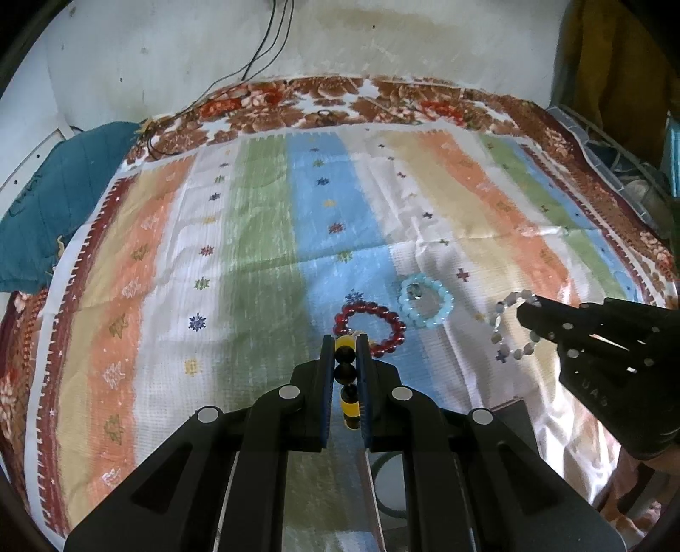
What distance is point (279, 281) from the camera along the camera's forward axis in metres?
0.308

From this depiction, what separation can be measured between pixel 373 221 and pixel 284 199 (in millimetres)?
146

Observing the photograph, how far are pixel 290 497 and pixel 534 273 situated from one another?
420mm

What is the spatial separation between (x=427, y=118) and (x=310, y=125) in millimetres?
336

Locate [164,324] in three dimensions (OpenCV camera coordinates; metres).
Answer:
(-0.218, 0.054, 0.259)

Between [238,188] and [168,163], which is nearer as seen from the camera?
[238,188]

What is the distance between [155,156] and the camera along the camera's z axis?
516 millimetres

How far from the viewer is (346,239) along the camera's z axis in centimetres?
34.7

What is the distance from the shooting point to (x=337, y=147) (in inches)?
19.55

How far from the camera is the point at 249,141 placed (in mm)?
518

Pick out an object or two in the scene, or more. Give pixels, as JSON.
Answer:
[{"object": "yellow-and-black bead bracelet", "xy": [347, 374]}]

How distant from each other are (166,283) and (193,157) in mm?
373

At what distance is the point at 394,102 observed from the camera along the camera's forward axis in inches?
25.17

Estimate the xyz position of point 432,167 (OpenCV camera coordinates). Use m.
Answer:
(0.176, -0.227, 0.470)

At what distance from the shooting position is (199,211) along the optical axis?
0.376 m

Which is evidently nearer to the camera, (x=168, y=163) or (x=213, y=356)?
(x=213, y=356)

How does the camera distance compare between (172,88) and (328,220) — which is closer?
(328,220)

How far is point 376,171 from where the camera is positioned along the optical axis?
444 millimetres
